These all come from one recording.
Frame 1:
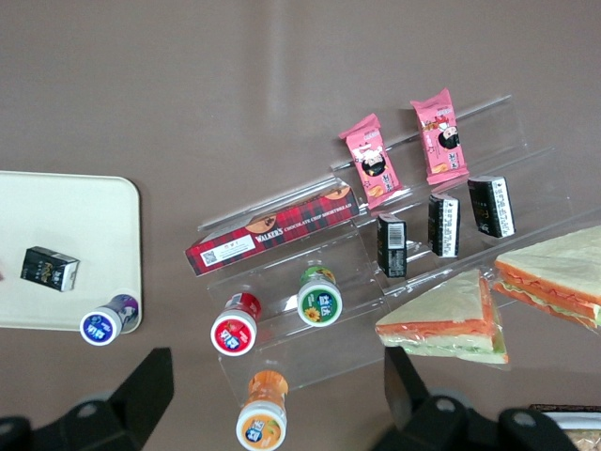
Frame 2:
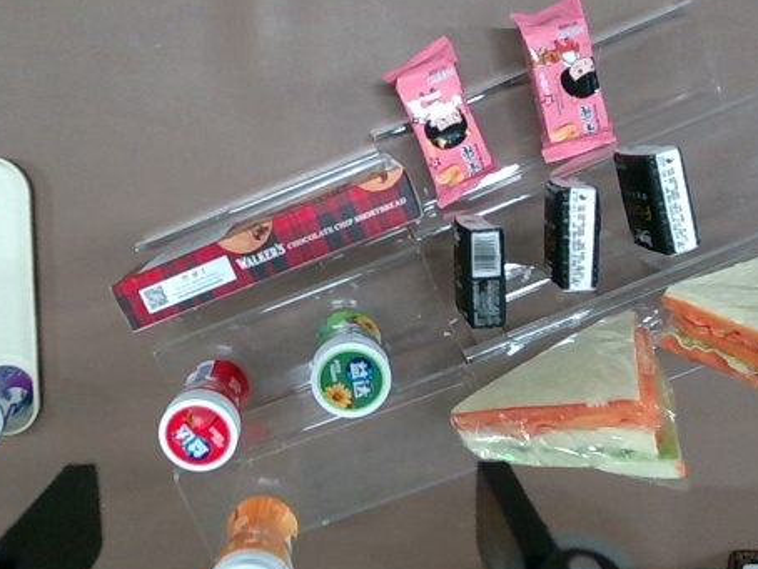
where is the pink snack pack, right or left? right
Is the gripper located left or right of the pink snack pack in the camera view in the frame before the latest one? left
